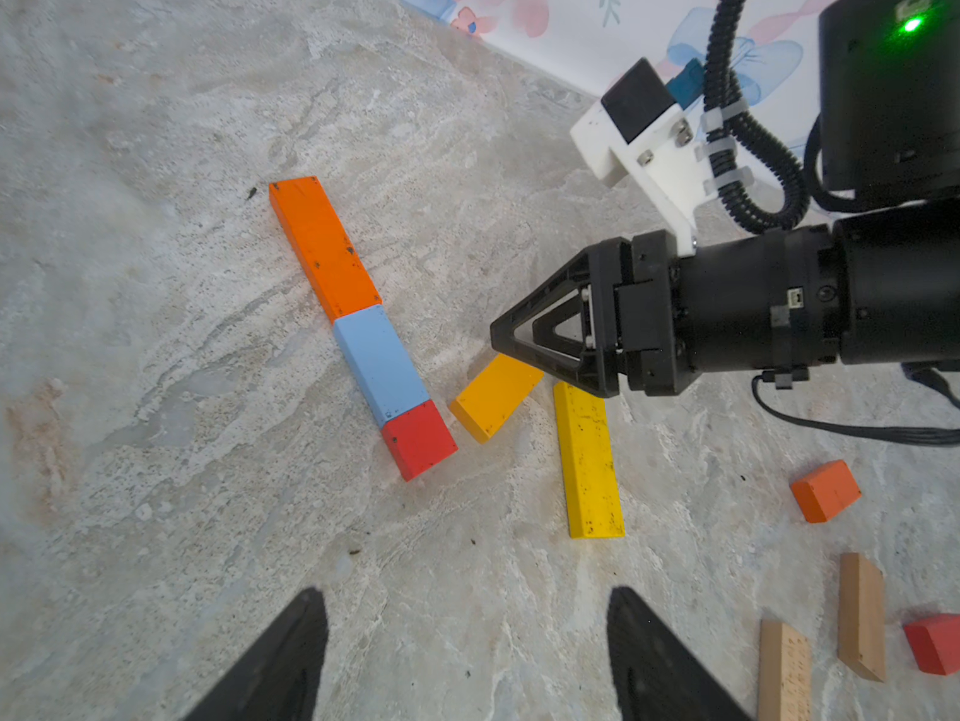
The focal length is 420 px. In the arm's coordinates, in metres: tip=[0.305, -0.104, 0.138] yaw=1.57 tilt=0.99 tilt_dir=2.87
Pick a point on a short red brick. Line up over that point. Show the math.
Short red brick: at (417, 437)
Where the gripper would land: (371, 597)
Offset right in the image ≈ 0.014 m
Offset up in the image ≈ 0.070 m
Image right, in the arm's axes = (cos(yaw), sin(yaw)) = (cos(1.57), sin(1.57)) = (0.001, 1.000)
Image up, in the arm's axes = (-sin(yaw), cos(yaw)) = (-1.000, 0.001)
Move = offset right × image right + offset up × image up = 0.014 × (0.001, 1.000) + 0.070 × (-1.000, 0.001) = (-0.070, 0.014) m
Goal = tip + move = (0.305, -0.104) + (-0.070, 0.014) = (0.235, -0.090) m
Distance to move = √((-0.070)² + 0.014²) = 0.071 m
Lined up to begin with (within 0.02 m)? 0.071 ≥ 0.02, so no
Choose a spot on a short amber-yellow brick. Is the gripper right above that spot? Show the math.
Short amber-yellow brick: at (495, 398)
Where the gripper would land: (371, 597)
Offset right in the image ≈ 0.060 m
Offset up in the image ≈ 0.097 m
Image right, in the arm's axes = (cos(yaw), sin(yaw)) = (cos(1.57), sin(1.57)) = (0.001, 1.000)
Image up, in the arm's axes = (-sin(yaw), cos(yaw)) = (-1.000, 0.001)
Move = offset right × image right + offset up × image up = 0.060 × (0.001, 1.000) + 0.097 × (-1.000, 0.001) = (-0.097, 0.060) m
Goal = tip + move = (0.305, -0.104) + (-0.097, 0.060) = (0.208, -0.044) m
Distance to move = √((-0.097)² + 0.060²) = 0.114 m
Lined up (within 0.02 m)? 0.114 ≥ 0.02, so no
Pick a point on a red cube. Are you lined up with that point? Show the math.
Red cube: at (942, 643)
Where the gripper would land: (371, 597)
Offset right in the image ≈ 0.427 m
Offset up in the image ≈ -0.033 m
Image right, in the arm's axes = (cos(yaw), sin(yaw)) = (cos(1.57), sin(1.57)) = (0.001, 1.000)
Image up, in the arm's axes = (-sin(yaw), cos(yaw)) = (-1.000, 0.001)
Move = offset right × image right + offset up × image up = 0.427 × (0.001, 1.000) + (-0.033) × (-1.000, 0.001) = (0.033, 0.427) m
Goal = tip + move = (0.305, -0.104) + (0.033, 0.427) = (0.338, 0.323) m
Distance to move = √(0.033² + 0.427²) = 0.428 m
Lined up (within 0.02 m)? 0.428 ≥ 0.02, so no
